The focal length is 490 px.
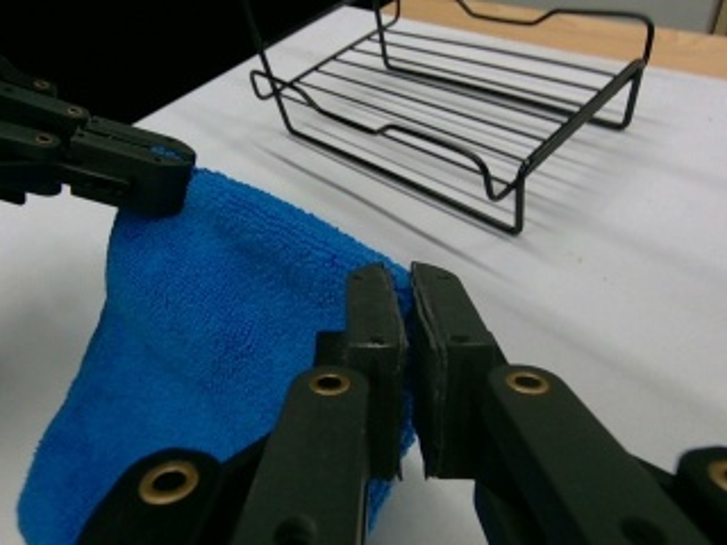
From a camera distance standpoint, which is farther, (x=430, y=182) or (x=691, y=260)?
(x=430, y=182)

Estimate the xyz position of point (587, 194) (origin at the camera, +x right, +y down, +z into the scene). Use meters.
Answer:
(0.118, -0.042, 0.263)

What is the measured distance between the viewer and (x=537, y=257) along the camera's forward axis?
0.241 m

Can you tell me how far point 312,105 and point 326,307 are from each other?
0.910 ft

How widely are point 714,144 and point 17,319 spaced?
0.406 m

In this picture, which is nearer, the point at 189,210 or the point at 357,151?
the point at 189,210

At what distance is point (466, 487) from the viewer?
6.92 inches

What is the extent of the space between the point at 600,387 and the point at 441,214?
0.124m

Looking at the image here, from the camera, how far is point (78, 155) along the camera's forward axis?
0.536 feet

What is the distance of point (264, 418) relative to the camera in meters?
0.156

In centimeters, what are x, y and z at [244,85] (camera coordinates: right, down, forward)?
(-10.8, -17.0, 44.4)

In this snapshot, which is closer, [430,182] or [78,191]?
[78,191]

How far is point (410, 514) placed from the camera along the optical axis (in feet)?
0.567

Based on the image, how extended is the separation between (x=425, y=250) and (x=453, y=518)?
132 mm

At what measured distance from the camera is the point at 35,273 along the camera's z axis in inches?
12.27

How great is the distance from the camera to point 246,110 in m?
0.409

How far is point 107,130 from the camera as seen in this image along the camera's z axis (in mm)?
176

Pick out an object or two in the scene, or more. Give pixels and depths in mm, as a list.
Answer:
- towel (216,330): 167 mm
- rack (453,103): 349 mm
